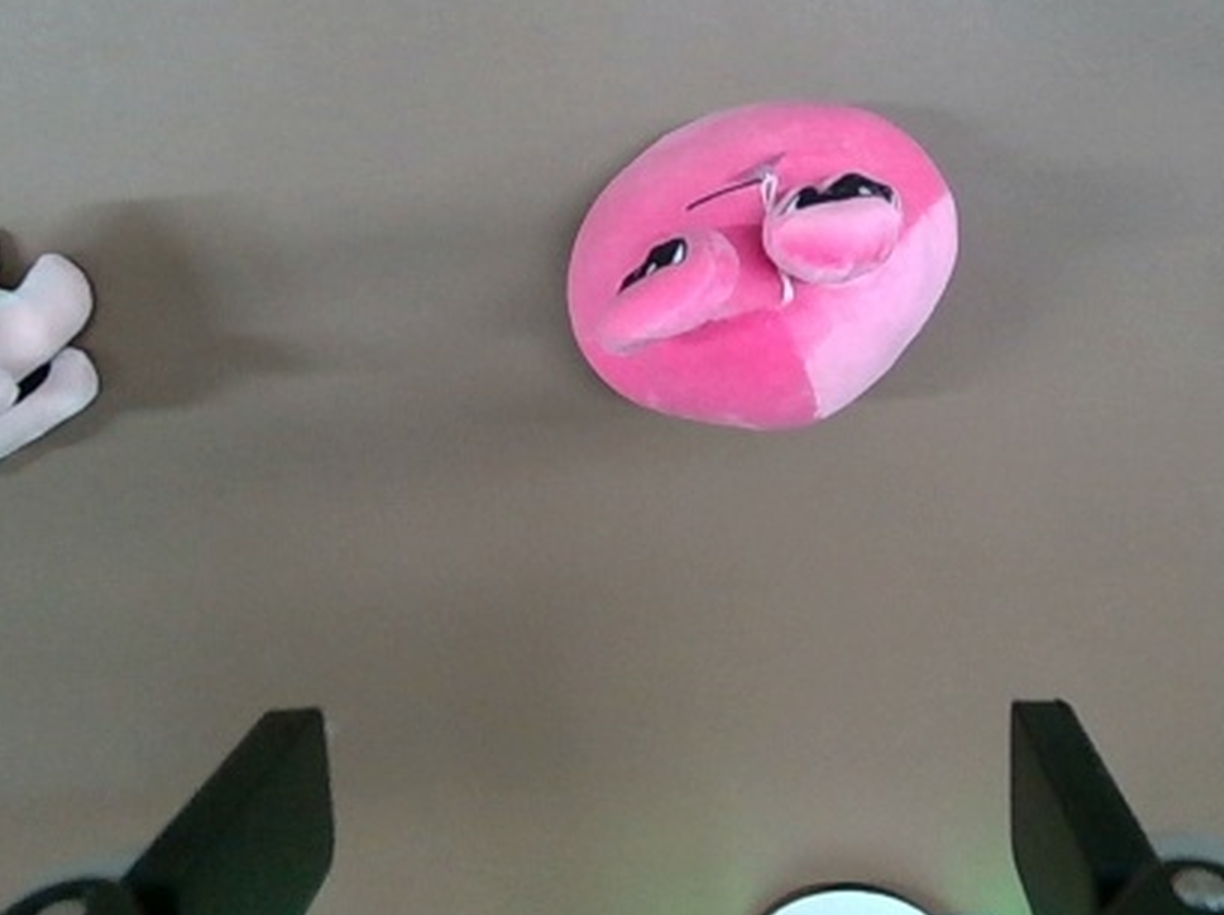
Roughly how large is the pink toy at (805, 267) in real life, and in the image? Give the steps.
Real span ≈ 17.6 cm
Edges: (573, 253), (947, 276)
Span in the image = sqrt((947 - 573)^2 + (276 - 253)^2) = 375 px
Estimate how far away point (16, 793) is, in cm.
73.3
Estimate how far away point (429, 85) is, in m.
0.615
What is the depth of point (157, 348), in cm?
65.7
